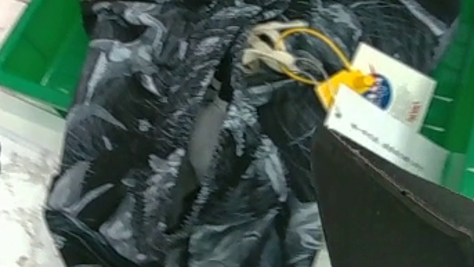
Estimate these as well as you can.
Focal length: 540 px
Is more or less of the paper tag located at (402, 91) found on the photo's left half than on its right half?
Less.
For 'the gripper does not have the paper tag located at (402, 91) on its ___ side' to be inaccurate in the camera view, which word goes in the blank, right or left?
Right.
